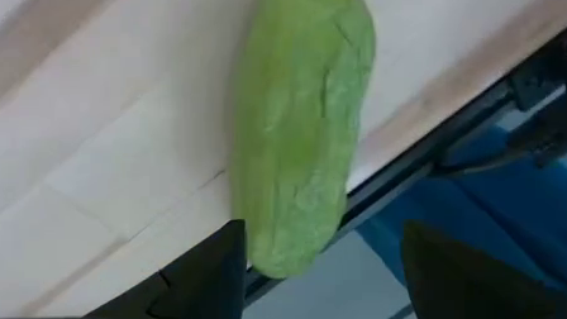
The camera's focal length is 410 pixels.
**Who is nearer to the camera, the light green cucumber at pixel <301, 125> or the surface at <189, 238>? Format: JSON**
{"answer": "light green cucumber at pixel <301, 125>"}

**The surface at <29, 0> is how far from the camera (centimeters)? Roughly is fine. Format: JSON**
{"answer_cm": 13}

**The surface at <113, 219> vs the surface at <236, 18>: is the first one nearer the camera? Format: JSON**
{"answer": false}

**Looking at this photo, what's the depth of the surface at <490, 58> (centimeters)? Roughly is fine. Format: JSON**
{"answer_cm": 18}

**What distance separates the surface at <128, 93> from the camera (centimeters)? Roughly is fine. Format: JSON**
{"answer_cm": 15}

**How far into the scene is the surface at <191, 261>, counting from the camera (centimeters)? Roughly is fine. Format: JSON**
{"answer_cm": 8}

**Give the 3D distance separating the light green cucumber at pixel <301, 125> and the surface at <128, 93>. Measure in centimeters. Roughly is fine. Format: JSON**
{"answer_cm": 7}

